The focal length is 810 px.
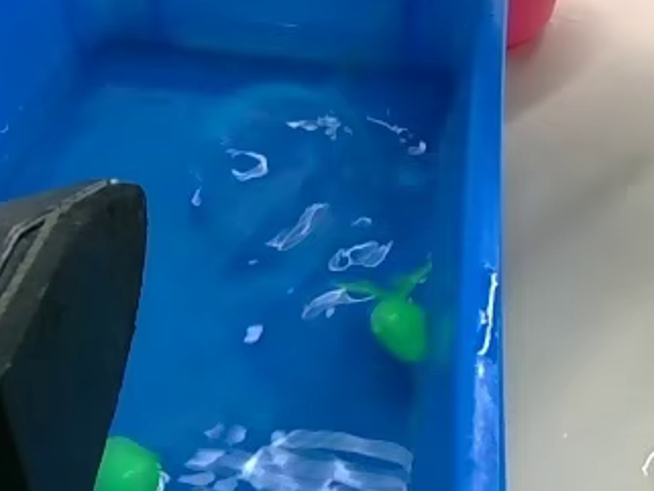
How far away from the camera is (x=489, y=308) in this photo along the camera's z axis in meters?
0.166

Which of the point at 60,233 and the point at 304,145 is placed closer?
the point at 60,233

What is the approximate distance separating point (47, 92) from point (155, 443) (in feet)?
0.565

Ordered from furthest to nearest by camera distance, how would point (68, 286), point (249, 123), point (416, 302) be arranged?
point (249, 123) > point (416, 302) > point (68, 286)

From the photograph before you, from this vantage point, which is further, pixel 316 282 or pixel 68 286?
pixel 316 282

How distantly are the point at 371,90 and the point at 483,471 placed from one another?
0.225 m

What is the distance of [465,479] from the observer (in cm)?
13.1

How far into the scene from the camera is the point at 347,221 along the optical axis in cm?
27.3

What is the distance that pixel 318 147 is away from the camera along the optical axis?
0.304 m

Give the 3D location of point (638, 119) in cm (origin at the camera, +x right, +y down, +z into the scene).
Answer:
(14.1, -5.8, 35.5)

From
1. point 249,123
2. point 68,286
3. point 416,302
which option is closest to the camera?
point 68,286

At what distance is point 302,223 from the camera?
0.272 metres

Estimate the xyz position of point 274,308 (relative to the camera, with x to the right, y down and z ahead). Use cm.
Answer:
(-1.6, 1.9, 24.4)

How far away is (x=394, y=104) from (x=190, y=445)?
17.1 centimetres

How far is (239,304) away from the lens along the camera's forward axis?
0.245 meters

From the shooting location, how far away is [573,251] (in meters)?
0.281

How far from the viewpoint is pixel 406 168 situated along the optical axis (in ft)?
0.965

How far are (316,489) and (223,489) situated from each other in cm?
2.3

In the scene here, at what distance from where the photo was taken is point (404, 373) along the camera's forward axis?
22.7 centimetres

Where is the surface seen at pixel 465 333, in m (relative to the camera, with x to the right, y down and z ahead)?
(0.028, 0.018, 0.161)

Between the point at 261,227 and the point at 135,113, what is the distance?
9.2cm

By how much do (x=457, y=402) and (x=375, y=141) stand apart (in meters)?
0.172

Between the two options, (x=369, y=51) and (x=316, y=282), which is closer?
(x=316, y=282)
